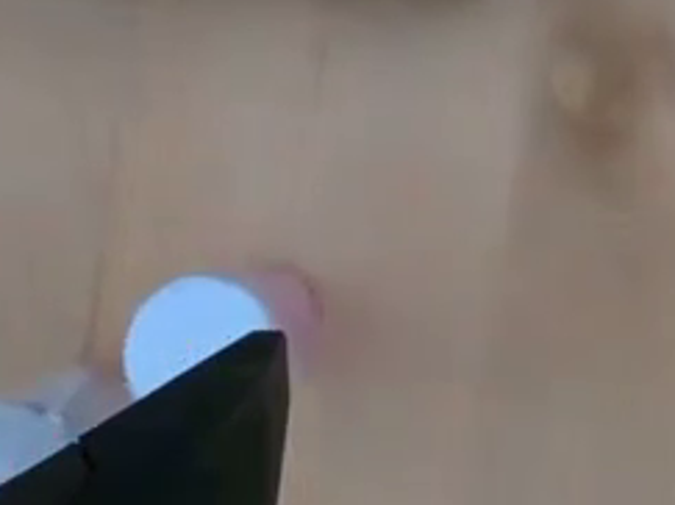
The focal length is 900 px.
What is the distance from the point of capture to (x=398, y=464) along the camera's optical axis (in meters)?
0.21

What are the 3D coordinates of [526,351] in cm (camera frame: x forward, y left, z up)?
(20.8, -4.4, -2.3)

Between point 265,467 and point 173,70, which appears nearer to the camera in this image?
point 265,467

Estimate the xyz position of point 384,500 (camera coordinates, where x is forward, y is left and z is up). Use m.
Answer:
(0.213, -0.012, -0.058)

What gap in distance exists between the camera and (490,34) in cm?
20.6

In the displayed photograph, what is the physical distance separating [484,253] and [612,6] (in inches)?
2.54

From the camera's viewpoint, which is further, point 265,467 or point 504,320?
point 504,320

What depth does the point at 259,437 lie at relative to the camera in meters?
0.10

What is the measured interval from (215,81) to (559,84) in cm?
8.1

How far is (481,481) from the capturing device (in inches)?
8.28

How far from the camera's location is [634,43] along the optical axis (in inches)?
7.94

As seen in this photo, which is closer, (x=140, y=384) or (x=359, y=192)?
(x=140, y=384)

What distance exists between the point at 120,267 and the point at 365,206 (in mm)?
60

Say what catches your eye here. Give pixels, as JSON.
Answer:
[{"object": "pink white-topped bottle", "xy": [201, 334]}]

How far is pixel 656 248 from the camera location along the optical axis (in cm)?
20.3

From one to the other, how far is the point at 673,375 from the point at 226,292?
112 mm

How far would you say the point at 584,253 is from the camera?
8.08 inches

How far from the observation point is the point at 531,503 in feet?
0.69
